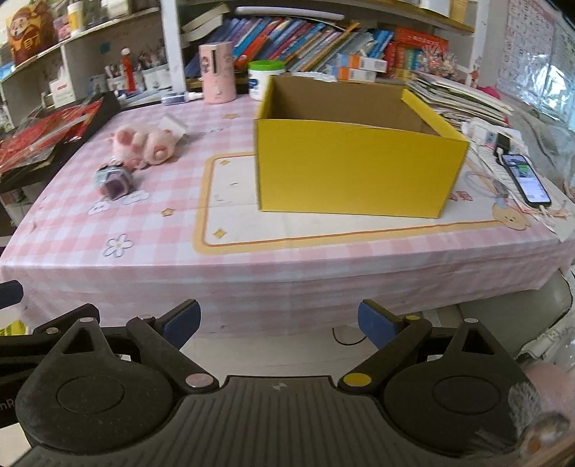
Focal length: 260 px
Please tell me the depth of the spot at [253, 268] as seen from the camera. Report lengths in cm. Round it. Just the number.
27
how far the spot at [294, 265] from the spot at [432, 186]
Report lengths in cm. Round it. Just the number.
19
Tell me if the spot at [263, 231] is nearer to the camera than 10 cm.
No.
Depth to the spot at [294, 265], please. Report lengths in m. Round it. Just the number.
0.27
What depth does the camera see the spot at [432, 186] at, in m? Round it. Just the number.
0.27
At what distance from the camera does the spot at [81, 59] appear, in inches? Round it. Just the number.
23
